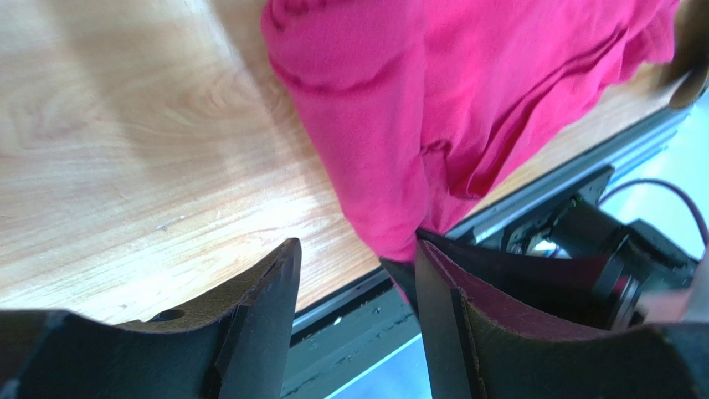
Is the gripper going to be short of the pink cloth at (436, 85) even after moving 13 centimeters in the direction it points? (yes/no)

no

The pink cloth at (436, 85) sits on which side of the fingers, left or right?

right

